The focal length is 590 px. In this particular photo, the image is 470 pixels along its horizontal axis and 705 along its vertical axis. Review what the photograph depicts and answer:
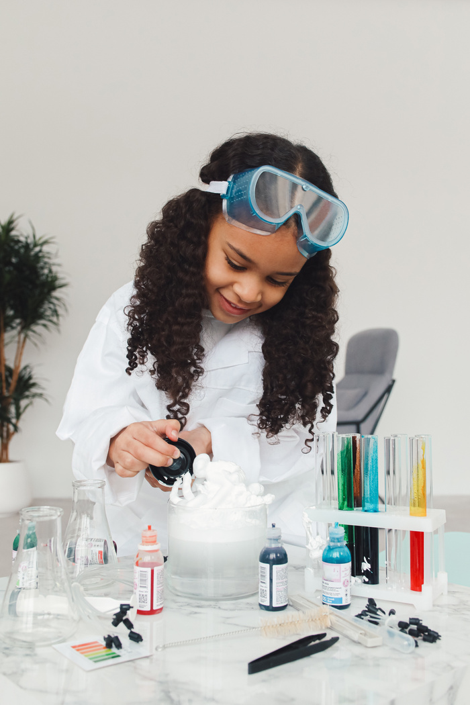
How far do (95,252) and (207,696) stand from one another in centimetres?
398

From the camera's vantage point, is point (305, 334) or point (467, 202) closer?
point (305, 334)

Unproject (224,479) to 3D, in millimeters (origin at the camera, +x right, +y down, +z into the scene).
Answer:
(-15, 185, 863)

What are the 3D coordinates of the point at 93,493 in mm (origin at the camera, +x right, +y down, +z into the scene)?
(-213, 213, 889)

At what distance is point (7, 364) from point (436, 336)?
304cm

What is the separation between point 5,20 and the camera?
414 cm

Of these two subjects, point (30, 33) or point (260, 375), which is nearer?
point (260, 375)

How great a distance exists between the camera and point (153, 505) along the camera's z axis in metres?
1.32

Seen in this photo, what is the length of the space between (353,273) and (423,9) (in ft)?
6.50

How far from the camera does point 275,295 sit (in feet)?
3.99

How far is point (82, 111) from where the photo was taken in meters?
4.23

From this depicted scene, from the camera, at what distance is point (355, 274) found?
4363mm

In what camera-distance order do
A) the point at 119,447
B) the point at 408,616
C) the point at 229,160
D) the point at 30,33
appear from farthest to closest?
the point at 30,33
the point at 229,160
the point at 119,447
the point at 408,616

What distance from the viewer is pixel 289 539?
1.22 m

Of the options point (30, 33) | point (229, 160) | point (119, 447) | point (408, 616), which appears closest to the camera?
point (408, 616)

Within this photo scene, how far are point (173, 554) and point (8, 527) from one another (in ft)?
9.59

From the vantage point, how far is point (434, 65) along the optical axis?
4.31 metres

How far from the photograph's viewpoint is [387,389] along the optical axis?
330 centimetres

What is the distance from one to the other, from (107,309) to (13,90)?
11.8 feet

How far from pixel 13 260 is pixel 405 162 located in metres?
2.85

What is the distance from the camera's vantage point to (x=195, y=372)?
129 cm

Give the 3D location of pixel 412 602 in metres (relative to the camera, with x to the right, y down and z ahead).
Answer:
(0.25, 0.36, 0.84)
